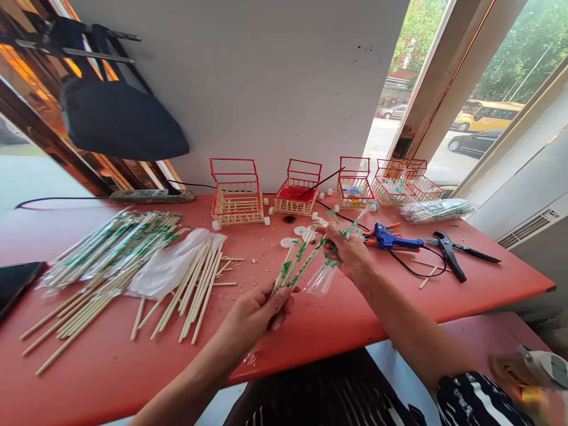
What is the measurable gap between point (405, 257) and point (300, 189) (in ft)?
1.235

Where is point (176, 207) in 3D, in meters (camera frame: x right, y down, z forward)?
(-0.277, -0.021, 0.635)

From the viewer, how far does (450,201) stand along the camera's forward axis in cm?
48.6

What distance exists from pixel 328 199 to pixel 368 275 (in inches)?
15.80

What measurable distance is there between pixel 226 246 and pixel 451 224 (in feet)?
2.141

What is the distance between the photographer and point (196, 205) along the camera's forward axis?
644 mm

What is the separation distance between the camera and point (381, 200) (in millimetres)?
557

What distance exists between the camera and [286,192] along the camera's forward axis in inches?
22.64

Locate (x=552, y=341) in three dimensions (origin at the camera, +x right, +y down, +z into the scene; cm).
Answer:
(108.2, 71.1, 48.2)

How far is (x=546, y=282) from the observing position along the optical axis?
277mm

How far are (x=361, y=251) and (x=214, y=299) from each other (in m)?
0.273

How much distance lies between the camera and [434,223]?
496mm

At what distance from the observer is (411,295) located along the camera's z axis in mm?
313

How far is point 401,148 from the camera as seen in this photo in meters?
0.896

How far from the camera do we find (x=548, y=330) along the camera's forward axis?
51.4cm

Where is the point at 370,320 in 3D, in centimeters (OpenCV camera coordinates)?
(13.7, 23.2, 27.4)

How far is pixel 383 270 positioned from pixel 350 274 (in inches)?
5.58

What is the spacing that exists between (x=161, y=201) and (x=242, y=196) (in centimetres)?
21.9
